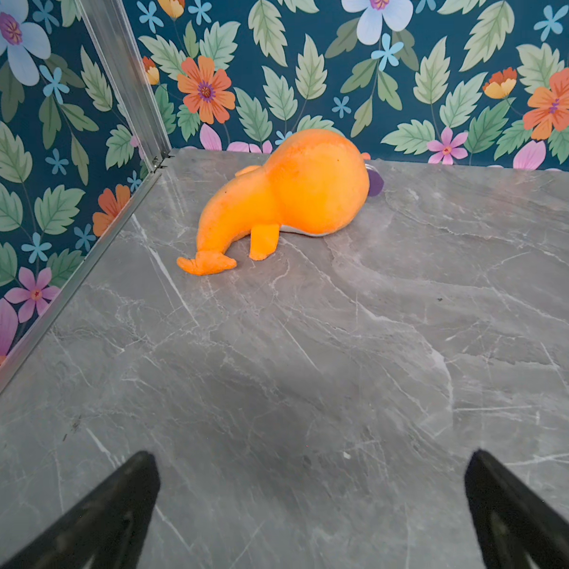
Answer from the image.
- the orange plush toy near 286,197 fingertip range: 274 millimeters.
